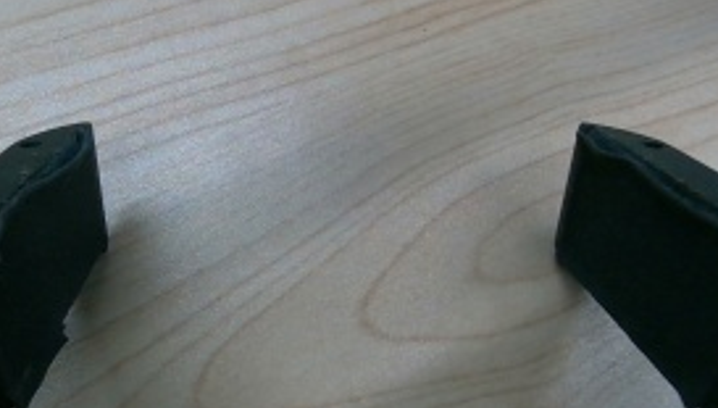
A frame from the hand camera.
1. What's nearer the camera in this picture, the spot at <603, 69> or the spot at <324, 401>?
The spot at <324, 401>
2. For this image, determine the depth of the spot at <69, 348>. A rough figure will do. Say it as you would aloud.
Ninety-four millimetres
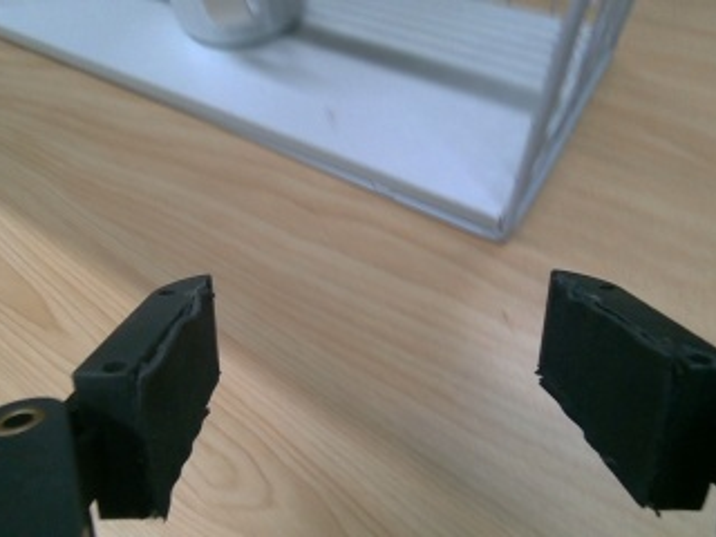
3. What's nearer the camera in this picture, the spot at <50, 70> or the spot at <280, 269>?
The spot at <280, 269>
4. For this image, determine the depth of the spot at <553, 341>. A rough figure will do. Say it as you would aloud.
Ninety-eight millimetres
